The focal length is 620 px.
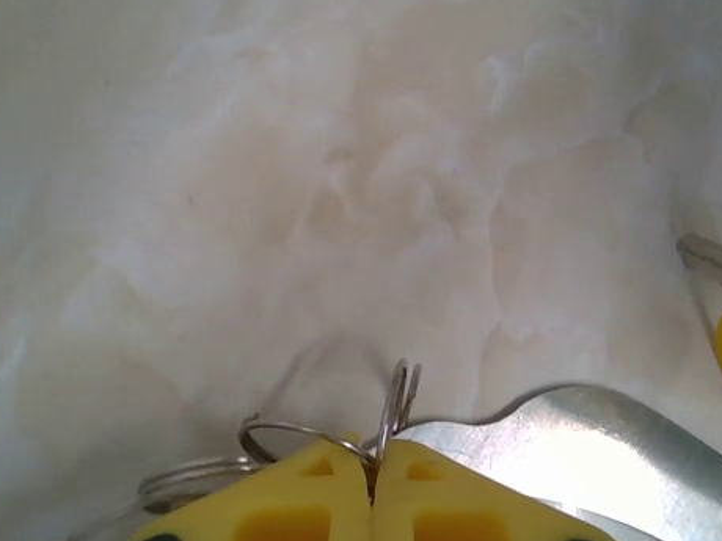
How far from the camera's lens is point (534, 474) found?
0.11 metres

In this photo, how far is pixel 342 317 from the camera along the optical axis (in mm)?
108

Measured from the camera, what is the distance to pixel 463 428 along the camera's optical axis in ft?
0.35

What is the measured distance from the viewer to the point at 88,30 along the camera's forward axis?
0.361 feet

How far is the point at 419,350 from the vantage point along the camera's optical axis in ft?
0.36

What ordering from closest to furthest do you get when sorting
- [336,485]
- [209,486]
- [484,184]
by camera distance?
[336,485]
[209,486]
[484,184]

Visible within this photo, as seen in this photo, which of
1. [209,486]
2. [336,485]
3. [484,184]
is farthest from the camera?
[484,184]

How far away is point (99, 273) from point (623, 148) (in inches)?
4.09

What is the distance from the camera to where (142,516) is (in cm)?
9.6

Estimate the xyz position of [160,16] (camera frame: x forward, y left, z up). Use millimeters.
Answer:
(113, 37, 47)

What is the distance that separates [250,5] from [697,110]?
0.320ft

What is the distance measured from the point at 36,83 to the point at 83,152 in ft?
0.05

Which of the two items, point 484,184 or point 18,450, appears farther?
point 484,184

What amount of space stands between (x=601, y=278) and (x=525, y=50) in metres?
0.05

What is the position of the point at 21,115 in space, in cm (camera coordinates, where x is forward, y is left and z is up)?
(10.5, 5.8, 2.7)

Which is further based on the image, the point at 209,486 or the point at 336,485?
the point at 209,486

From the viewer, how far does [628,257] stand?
0.397 ft

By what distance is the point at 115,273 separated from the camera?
0.10 m

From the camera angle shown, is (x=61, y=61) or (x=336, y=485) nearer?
(x=336, y=485)

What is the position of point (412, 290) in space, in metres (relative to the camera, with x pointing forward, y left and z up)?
(0.111, -0.009, -0.004)

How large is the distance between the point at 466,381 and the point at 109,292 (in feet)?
0.20

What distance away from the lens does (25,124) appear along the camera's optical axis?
0.343 feet
